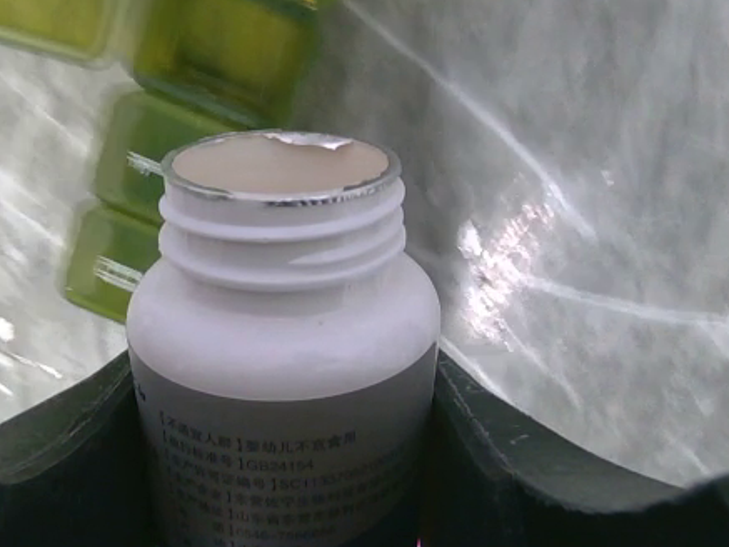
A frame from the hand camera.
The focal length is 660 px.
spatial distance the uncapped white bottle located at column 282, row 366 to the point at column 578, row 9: 5 inches
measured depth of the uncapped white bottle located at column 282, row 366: 3 inches
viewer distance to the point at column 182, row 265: 3 inches
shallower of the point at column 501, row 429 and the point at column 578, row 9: The point at column 501, row 429
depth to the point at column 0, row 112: 7 inches
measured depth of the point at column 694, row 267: 7 inches
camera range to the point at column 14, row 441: 3 inches
